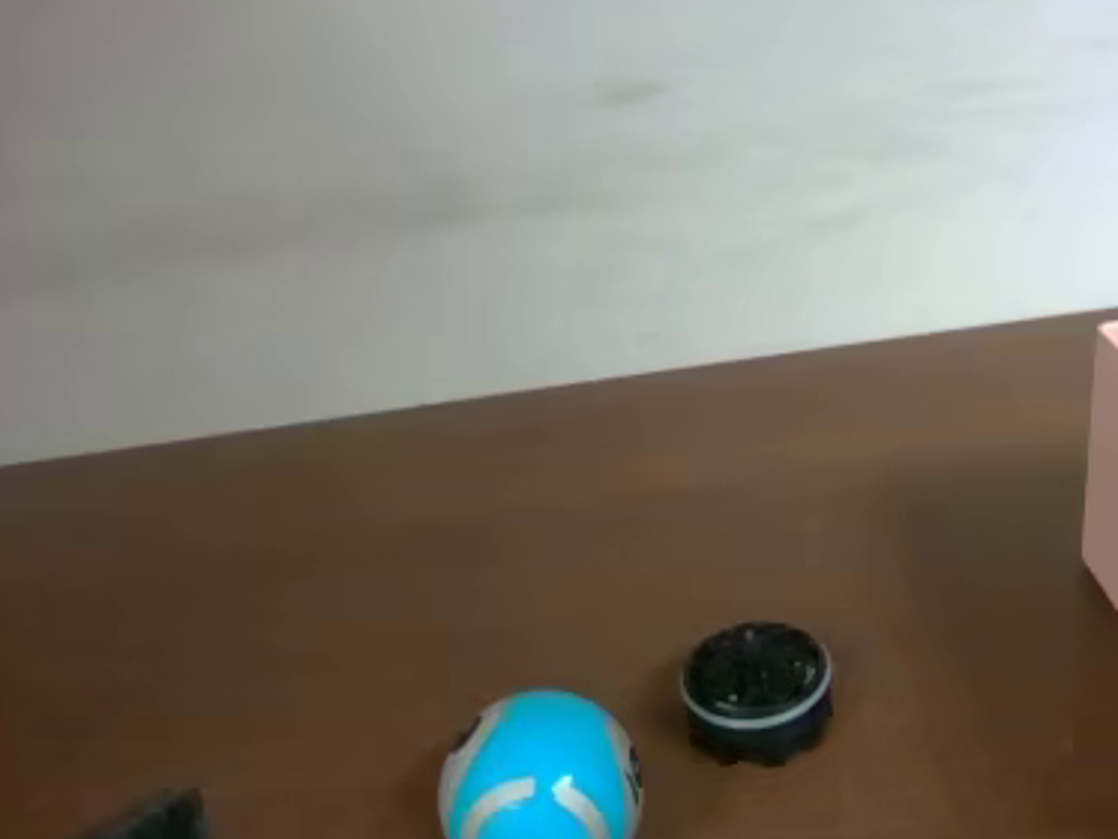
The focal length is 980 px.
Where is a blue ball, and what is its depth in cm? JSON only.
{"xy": [541, 789], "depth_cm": 27.0}
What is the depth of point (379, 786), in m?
0.350
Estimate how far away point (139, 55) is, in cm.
53.9
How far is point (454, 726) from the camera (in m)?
0.371
